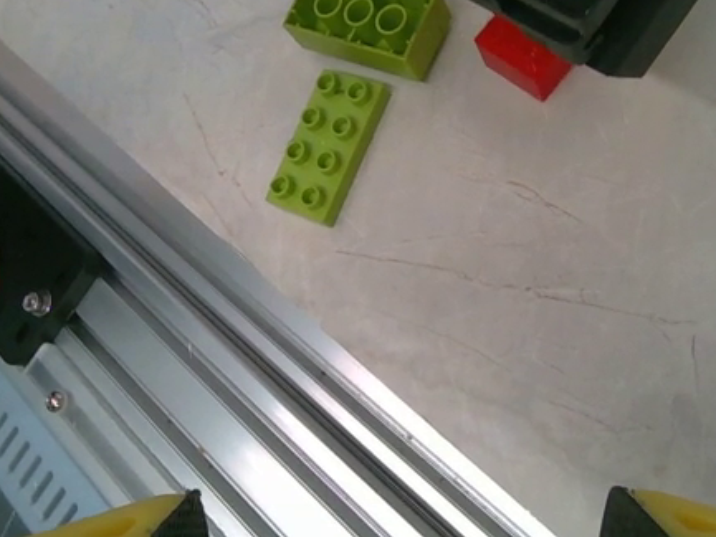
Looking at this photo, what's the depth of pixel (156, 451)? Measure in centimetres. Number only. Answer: 28.8
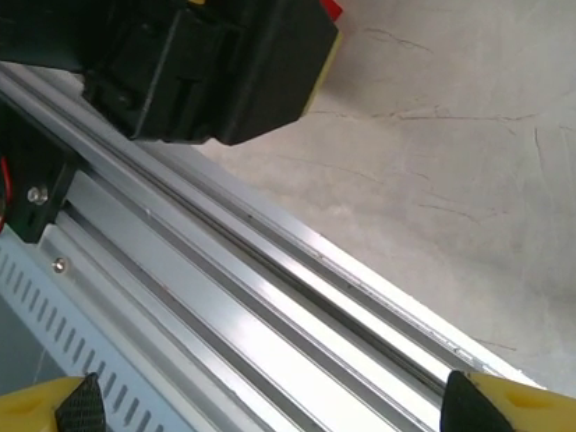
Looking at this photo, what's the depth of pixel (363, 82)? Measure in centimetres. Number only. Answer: 24.8
